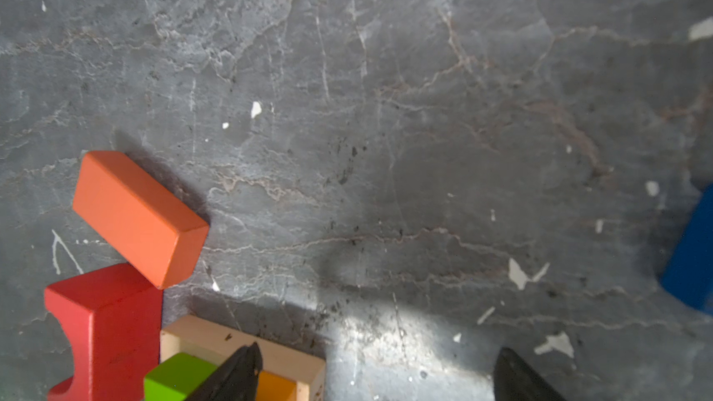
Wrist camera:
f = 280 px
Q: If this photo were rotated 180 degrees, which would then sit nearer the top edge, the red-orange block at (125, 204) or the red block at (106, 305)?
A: the red block
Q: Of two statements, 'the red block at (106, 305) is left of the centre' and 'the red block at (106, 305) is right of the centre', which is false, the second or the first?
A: the second
